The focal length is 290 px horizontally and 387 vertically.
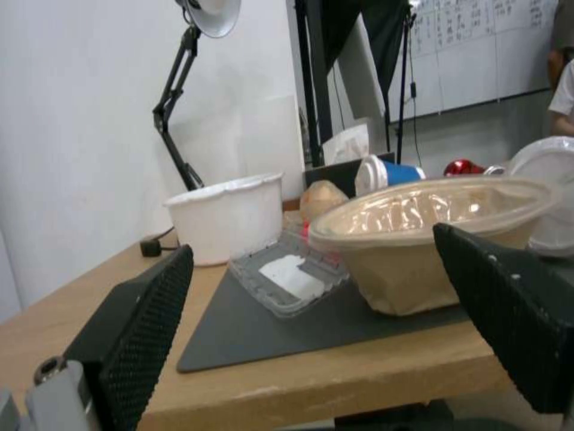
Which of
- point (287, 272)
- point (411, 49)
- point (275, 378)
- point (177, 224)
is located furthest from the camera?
point (411, 49)

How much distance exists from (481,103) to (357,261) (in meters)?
2.93

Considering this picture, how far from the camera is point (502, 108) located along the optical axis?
286.4cm

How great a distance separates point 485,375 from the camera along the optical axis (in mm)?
206

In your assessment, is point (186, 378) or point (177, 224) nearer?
point (186, 378)

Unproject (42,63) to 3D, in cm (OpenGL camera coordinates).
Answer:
(-69.8, 33.8, -81.1)

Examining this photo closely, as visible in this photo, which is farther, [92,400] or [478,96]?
[478,96]

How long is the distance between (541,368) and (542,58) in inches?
131.98

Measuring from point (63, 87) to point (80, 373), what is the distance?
1.01 m

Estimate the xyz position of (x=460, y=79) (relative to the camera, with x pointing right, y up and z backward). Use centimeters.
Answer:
(148.4, 92.8, -249.8)

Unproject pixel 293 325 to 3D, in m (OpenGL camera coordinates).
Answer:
(0.005, -0.075, -0.282)

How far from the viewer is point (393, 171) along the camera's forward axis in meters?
0.54

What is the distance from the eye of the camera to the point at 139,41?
80.2 cm

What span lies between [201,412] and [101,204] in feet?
2.70

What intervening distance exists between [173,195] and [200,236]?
430mm

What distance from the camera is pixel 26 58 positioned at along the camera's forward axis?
31.86 inches

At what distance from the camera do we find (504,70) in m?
2.48

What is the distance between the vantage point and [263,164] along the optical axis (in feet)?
2.62

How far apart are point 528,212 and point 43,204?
112.1 cm

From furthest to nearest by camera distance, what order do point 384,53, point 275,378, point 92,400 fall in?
point 384,53 → point 275,378 → point 92,400

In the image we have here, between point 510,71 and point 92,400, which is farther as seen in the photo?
point 510,71

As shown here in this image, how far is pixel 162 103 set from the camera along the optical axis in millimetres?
710

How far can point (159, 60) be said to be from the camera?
80.7 centimetres
